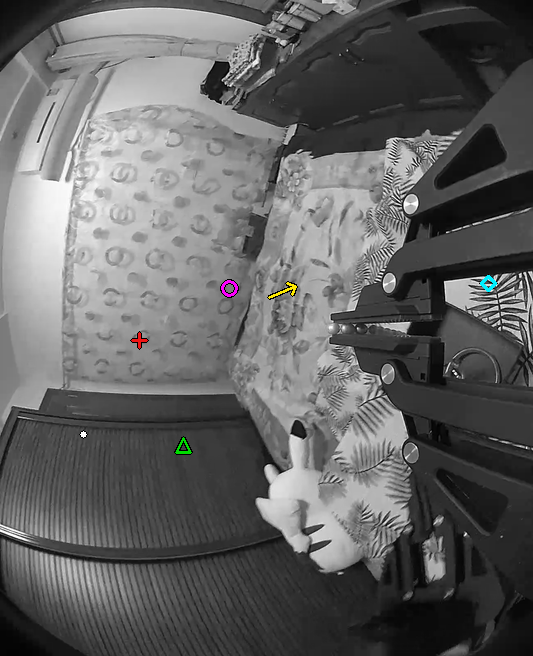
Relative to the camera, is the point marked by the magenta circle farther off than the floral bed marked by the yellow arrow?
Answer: yep
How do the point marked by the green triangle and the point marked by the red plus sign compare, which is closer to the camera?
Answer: the point marked by the green triangle
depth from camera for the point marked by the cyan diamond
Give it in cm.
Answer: approximately 21 centimeters
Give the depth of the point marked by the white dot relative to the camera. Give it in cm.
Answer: approximately 89 centimeters
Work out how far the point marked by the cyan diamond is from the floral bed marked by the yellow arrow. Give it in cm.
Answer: approximately 89 centimeters
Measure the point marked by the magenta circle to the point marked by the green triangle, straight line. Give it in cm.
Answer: approximately 133 centimeters
